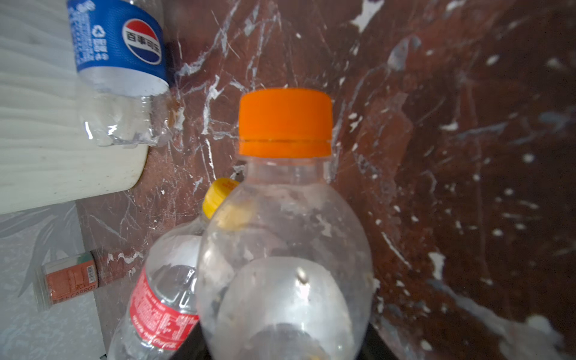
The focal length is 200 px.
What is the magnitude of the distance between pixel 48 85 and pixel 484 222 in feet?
0.861

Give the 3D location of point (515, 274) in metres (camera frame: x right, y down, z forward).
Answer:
(0.078, 0.029, 0.067)

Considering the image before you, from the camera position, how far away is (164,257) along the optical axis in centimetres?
11.9

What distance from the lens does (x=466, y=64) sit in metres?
0.069

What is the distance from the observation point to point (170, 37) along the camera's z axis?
172mm

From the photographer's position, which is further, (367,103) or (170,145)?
(170,145)

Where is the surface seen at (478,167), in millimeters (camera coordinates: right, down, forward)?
(68, -4, 70)

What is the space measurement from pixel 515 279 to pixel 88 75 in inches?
9.48

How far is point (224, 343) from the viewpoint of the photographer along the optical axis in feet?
0.198

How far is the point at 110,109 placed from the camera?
0.150 meters

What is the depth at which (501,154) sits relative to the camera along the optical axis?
0.217 ft

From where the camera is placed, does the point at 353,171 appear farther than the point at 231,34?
No

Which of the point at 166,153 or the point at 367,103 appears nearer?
the point at 367,103

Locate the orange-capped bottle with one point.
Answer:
(283, 249)

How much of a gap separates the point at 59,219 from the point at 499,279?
81.5 centimetres

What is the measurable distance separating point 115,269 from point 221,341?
40.7 cm

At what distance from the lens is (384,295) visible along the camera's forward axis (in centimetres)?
9.2

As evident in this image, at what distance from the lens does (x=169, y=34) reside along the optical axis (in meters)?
0.173
